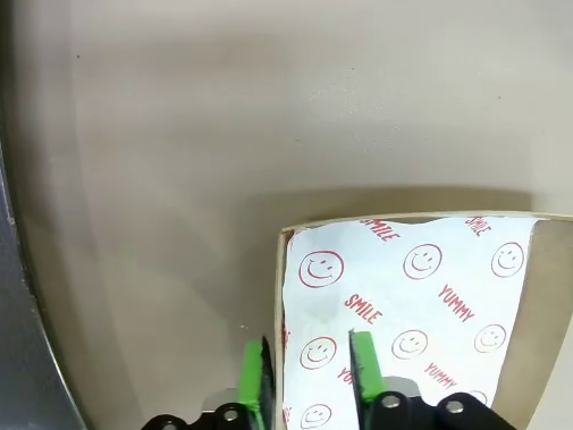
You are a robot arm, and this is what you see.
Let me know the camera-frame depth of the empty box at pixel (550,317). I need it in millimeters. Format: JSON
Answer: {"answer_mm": 169}
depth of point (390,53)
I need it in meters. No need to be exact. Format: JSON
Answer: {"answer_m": 0.14}
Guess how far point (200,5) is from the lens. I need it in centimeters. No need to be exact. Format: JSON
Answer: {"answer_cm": 14}
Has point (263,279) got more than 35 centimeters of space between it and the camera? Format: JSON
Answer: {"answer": false}
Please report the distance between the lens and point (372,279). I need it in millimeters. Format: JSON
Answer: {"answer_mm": 172}
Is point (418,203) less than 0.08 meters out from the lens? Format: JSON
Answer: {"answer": false}
